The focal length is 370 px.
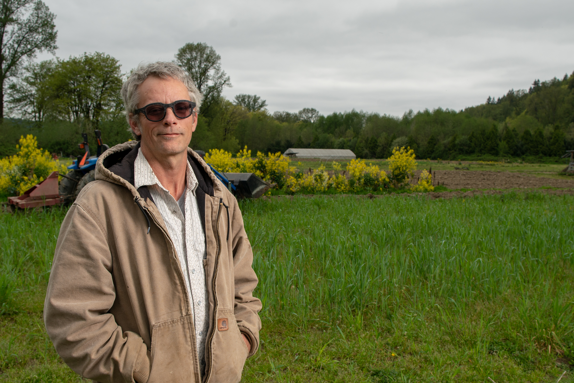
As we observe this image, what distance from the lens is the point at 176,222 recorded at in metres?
1.51

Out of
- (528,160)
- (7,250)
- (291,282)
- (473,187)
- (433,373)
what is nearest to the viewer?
(433,373)

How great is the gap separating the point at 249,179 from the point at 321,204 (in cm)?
200

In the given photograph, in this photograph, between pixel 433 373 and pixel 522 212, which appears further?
pixel 522 212

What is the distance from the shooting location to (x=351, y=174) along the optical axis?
13125mm

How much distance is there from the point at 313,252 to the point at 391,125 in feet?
233

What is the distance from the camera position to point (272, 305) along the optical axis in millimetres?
3459

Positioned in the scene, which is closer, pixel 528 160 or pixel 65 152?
pixel 65 152

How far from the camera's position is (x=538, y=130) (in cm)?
4541

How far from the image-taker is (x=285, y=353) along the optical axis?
3004 mm

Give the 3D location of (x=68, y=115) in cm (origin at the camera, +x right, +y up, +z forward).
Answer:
(-2029, 709, 3428)

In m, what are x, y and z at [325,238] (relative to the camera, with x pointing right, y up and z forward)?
(0.50, -0.61, 4.83)

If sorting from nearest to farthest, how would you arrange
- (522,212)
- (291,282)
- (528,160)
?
(291,282) < (522,212) < (528,160)

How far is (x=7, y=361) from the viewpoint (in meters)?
2.80

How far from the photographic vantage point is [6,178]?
10766 mm

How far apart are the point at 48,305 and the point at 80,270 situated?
147 millimetres

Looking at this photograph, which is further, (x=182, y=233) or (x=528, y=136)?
(x=528, y=136)

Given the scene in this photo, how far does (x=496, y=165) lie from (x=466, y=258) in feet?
118

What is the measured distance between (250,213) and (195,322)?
5.72 metres

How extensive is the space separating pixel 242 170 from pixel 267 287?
880cm

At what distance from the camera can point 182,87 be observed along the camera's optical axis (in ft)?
5.27

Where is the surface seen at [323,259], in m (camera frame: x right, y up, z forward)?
(0.44, -0.81, 4.38)

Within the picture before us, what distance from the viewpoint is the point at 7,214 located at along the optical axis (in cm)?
656
